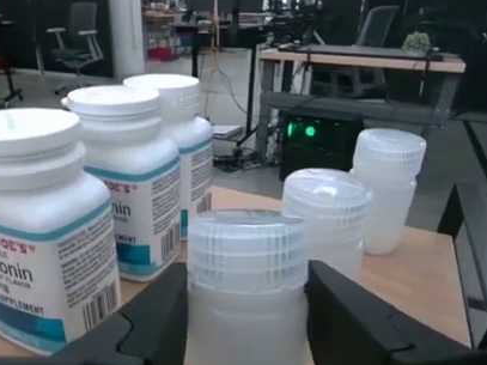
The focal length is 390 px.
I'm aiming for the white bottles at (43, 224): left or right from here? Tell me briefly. Left, judging by the image.
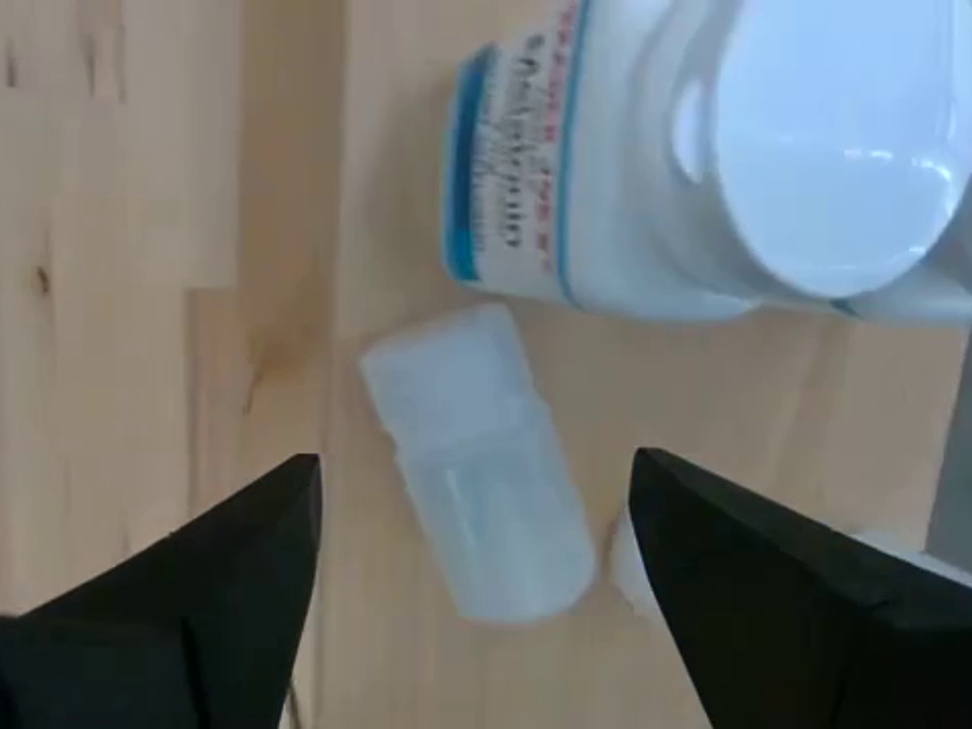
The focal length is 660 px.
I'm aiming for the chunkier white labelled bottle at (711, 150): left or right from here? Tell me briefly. Right, judging by the image.
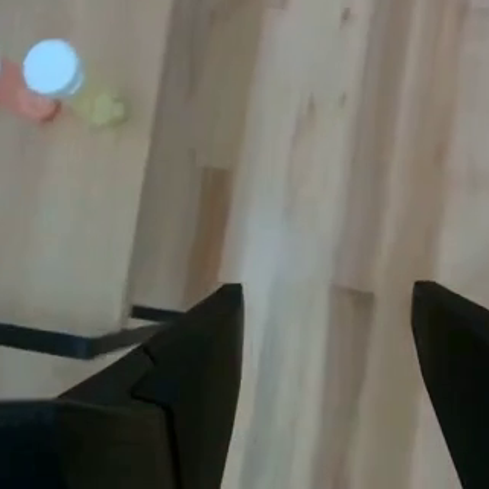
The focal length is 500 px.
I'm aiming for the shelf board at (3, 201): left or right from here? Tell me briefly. Left, judging by the image.
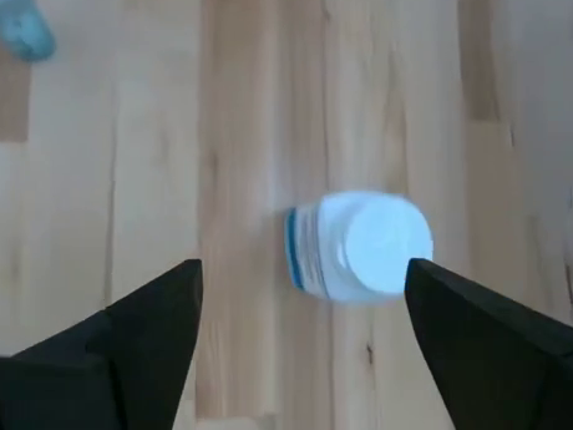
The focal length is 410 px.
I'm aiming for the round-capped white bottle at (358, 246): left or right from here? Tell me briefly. Right, judging by the image.
